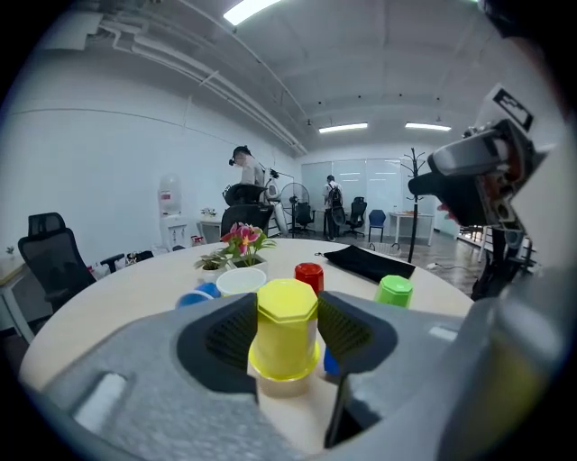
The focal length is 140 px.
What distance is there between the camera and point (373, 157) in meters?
3.463

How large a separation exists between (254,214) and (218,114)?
2.440 m

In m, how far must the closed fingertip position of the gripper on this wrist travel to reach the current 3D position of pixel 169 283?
0.371

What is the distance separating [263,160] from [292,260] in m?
3.332

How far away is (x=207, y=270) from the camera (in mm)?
276

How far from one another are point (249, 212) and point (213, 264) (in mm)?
511

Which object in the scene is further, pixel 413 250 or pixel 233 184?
pixel 233 184

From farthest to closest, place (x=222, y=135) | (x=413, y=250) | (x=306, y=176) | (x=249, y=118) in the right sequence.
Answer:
1. (x=306, y=176)
2. (x=249, y=118)
3. (x=222, y=135)
4. (x=413, y=250)

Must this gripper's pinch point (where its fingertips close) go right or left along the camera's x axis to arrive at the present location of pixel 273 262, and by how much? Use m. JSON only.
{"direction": "left", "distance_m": 0.053}

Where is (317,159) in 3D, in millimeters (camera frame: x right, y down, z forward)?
(1033, -2263, 4286)

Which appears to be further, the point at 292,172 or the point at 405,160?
the point at 292,172

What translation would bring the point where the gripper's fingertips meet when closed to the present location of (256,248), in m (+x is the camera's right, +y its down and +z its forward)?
(-0.074, -0.005, 0.174)

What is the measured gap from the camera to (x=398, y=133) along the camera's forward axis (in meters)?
2.946

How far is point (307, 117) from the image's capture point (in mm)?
2779

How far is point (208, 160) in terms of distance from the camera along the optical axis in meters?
1.904

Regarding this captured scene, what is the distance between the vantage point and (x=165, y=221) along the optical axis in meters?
1.238

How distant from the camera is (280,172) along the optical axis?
3.995m

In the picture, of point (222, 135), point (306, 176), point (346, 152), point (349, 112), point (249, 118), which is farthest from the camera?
point (306, 176)

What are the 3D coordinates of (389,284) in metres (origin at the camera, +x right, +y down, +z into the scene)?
(0.144, 0.082, 0.158)

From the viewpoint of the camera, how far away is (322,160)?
421.9cm

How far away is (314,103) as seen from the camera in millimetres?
2925

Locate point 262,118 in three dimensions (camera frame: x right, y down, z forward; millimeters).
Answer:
(-497, -2196, 2310)

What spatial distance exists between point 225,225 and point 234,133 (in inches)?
100.42

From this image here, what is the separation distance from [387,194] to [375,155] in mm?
1264

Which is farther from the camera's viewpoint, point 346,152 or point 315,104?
point 346,152

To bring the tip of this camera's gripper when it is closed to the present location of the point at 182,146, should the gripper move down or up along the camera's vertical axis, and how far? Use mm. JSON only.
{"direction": "up", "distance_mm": 1191}

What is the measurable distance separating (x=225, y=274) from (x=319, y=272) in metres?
0.153
